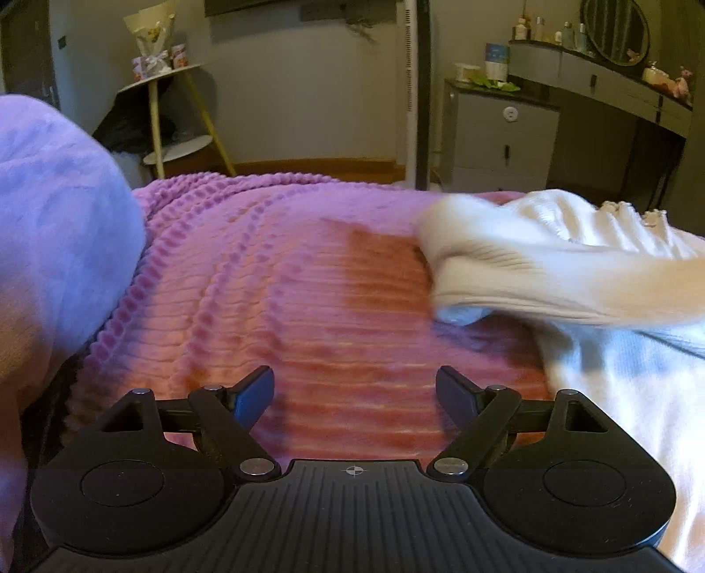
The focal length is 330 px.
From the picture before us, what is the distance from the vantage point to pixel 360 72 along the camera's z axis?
1.303 m

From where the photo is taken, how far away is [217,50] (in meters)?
1.227

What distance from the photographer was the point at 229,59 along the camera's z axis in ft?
4.153

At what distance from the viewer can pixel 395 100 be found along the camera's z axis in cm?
137.4

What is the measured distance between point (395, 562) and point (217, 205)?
0.355 metres

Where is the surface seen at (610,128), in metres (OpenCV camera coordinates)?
(1.302, -0.839, 1.137)

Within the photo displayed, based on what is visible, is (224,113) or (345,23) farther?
(224,113)

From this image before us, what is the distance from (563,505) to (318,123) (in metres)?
1.723

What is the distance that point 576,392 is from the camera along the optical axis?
0.278 ft

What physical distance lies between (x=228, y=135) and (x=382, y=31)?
0.973 m

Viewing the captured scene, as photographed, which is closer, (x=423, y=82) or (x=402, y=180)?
(x=423, y=82)

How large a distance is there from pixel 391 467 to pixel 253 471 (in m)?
0.029

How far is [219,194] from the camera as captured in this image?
0.335 meters

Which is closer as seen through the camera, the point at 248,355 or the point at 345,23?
the point at 248,355

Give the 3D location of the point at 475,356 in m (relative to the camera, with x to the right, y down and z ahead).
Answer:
(0.071, 0.037, 0.183)

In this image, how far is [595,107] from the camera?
109.1 centimetres

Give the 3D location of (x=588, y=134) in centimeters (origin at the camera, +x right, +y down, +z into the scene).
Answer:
(117.5, -79.6, 120.0)

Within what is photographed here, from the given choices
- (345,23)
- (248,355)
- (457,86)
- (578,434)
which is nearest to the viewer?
(578,434)

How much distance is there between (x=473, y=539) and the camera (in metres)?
0.041

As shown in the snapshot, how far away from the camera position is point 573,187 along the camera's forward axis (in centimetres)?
142.0

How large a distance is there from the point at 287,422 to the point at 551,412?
12.2 cm

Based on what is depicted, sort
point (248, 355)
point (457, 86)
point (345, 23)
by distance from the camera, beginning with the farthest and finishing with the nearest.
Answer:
point (345, 23), point (457, 86), point (248, 355)

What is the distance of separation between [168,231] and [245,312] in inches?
6.01
